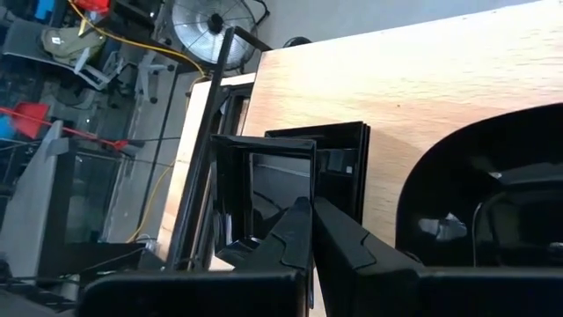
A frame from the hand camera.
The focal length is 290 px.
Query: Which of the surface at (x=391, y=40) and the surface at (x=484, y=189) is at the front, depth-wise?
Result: the surface at (x=484, y=189)
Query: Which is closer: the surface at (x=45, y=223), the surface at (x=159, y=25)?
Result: the surface at (x=45, y=223)
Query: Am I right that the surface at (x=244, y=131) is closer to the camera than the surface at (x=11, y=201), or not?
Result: yep
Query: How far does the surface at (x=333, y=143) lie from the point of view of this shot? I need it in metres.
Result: 0.134 m
